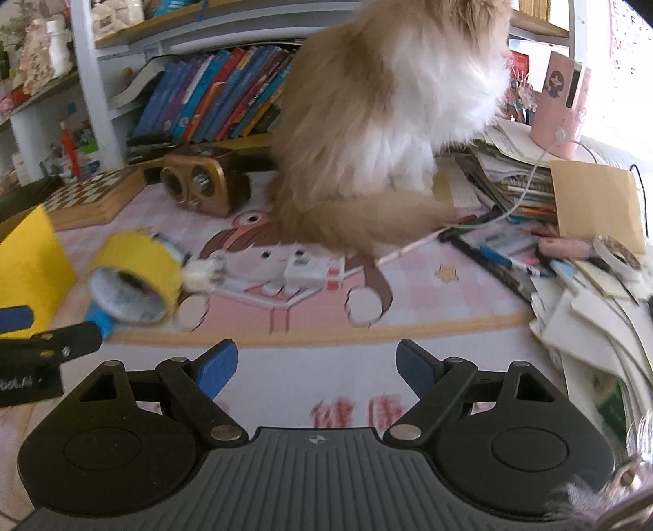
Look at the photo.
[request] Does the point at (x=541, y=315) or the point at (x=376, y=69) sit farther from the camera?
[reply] The point at (x=376, y=69).
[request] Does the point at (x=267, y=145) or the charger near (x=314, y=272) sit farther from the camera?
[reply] The point at (x=267, y=145).
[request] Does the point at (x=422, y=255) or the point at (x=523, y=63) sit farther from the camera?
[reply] The point at (x=523, y=63).
